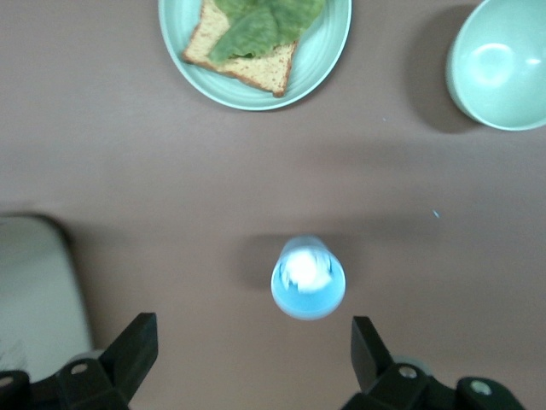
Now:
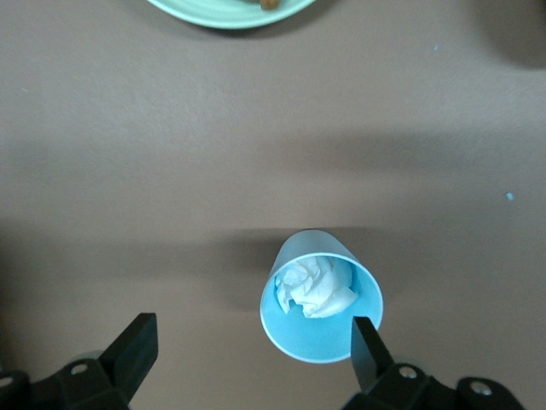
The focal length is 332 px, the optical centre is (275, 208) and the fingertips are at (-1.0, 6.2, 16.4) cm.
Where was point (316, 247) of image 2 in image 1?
[307, 244]
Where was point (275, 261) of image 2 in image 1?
[279, 258]
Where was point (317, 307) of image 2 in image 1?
[307, 286]
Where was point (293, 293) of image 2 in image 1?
[290, 278]
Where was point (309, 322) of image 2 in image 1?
[301, 296]
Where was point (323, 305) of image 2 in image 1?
[311, 285]
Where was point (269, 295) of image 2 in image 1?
[276, 277]
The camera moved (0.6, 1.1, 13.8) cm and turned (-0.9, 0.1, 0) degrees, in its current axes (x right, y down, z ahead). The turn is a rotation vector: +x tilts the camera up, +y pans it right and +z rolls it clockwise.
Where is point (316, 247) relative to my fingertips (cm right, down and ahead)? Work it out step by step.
Same point in image 1: (307, 244)
Lens distortion: small, but the parallax is too slight for a reliable depth
Depth by eye ~ 22.4 cm
Right of the camera = (x - centre x) * depth / focal length = (316 - 275) * 22.4 / 332 = 2.8 cm
Down from the camera = (y - centre y) * depth / focal length = (247 - 208) * 22.4 / 332 = 2.6 cm
Offset = (right, down, depth) - fingertips = (2.8, 2.6, 22.4) - (-1.0, 6.2, 16.4) = (3.8, -3.6, 6.0) cm
Between the fingers? no
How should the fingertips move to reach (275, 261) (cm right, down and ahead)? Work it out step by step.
Same point in image 1: (279, 258)
Lens distortion: small
Without the rotation = (279, 258) rotated by (0.9, -0.1, 0) degrees = (278, 253)
Disparity in y = 253 - 261 = -8 px, too small to triangulate
Depth by eye ~ 26.0 cm
Right of the camera = (x - centre x) * depth / focal length = (275 - 275) * 26.0 / 332 = 0.0 cm
Down from the camera = (y - centre y) * depth / focal length = (261 - 208) * 26.0 / 332 = 4.2 cm
Offset = (right, down, depth) - fingertips = (0.0, 4.2, 26.0) - (-1.0, 6.2, 16.4) = (1.0, -2.0, 9.6) cm
Between the fingers? no
